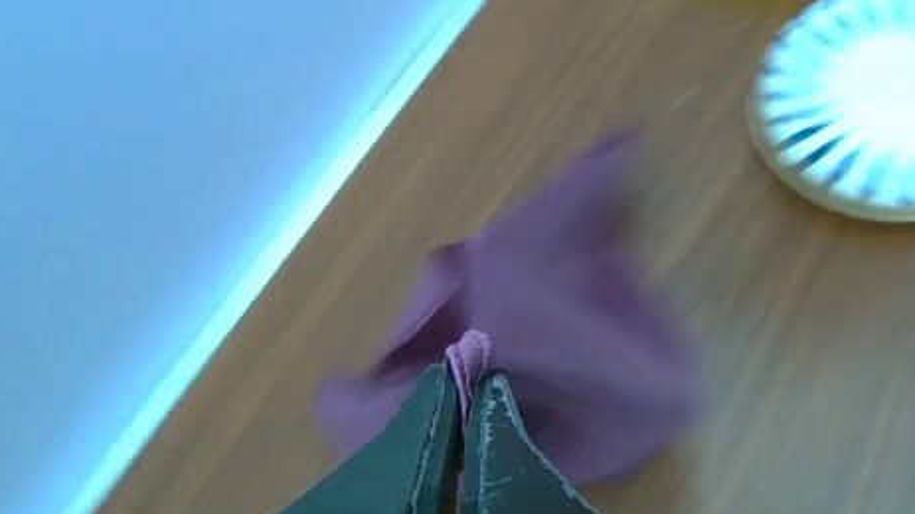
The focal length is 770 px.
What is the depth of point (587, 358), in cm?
53.9
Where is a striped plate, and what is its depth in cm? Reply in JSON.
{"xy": [912, 95], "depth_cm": 57.9}
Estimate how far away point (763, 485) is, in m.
0.50
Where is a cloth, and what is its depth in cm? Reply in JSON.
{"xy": [595, 360], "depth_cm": 53.8}
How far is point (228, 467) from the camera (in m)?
0.57
